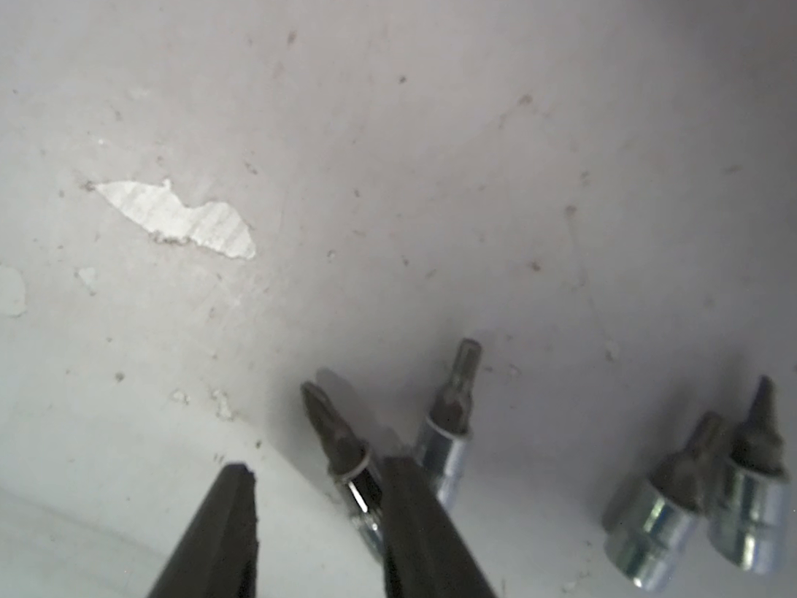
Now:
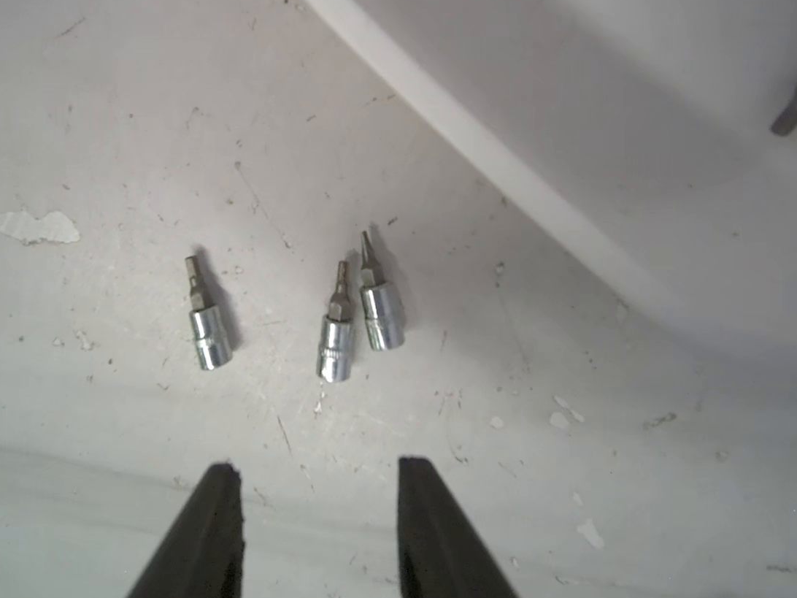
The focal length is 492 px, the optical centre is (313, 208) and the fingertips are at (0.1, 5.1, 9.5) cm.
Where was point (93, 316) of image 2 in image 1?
[246, 374]
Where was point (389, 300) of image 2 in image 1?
[778, 502]
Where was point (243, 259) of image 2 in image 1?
[526, 358]
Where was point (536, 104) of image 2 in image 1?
out of view
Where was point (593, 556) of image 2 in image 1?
out of view
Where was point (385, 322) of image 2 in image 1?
[765, 535]
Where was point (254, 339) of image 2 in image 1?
[502, 472]
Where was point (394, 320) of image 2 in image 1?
[777, 537]
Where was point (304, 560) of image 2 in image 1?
out of view
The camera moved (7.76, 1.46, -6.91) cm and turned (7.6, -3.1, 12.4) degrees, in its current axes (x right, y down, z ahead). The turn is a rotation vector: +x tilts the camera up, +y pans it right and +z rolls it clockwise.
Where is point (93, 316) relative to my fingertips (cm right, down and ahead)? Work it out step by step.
In image 1: (246, 374)
Lens distortion: small
Without the rotation = (246, 374) rotated by (-7.6, 3.1, -12.4) degrees = (316, 458)
Shift in x = 316 - 93 = 223 px
Pixels from centre = 316 - 313 = 3 px
Depth = (focal length · move right - pixels from centre · move ahead) / shift = (492 · 7.76 - 3 · (-6.91)) / 223 = (3817.92 - (-20.73)) / 223 = 3838.65 / 223 = 17.2 cm
Right of the camera ≈ -7.7 cm
Down from the camera ≈ 3.5 cm
Offset = (right, down, depth) - fingertips = (-7.7, 3.5, 17.2) - (0.1, 5.1, 9.5) = (-7.8, -1.6, 7.7) cm
Would closing now pinch that exact spot? no
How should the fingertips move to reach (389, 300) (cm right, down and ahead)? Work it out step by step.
In image 1: (778, 502)
Lens distortion: small
Without the rotation = (778, 502) rotated by (-7.6, 3.1, -12.4) degrees = (943, 489)
Shift in x = 943 - 389 = 554 px
Pixels from centre = 943 - 313 = 630 px
Depth = (focal length · move right - pixels from centre · move ahead) / shift = (492 · 7.76 - 630 · (-6.91)) / 554 = (3817.92 - (-4353.3)) / 554 = 8171.22 / 554 = 14.7 cm
Right of the camera ≈ 2.3 cm
Down from the camera ≈ 2.6 cm
Offset = (right, down, depth) - fingertips = (2.3, 2.6, 14.7) - (0.1, 5.1, 9.5) = (2.2, -2.5, 5.2) cm
Would closing now pinch that exact spot? no
